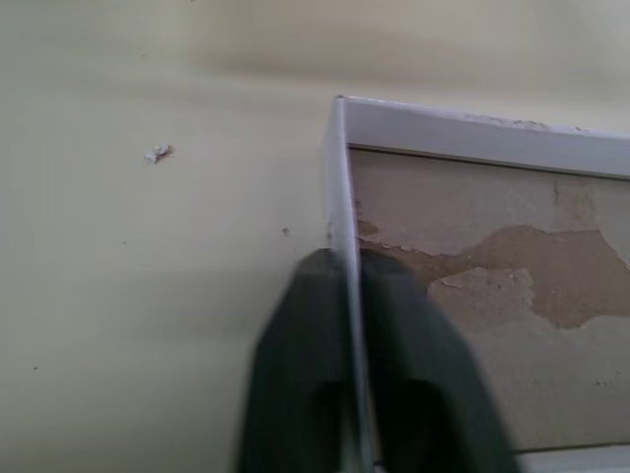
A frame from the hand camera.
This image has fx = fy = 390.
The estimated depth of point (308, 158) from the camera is 0.12m.
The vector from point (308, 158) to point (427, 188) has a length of 0.04m.
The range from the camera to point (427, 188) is 0.12m.
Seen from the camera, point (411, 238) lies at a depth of 0.11m.
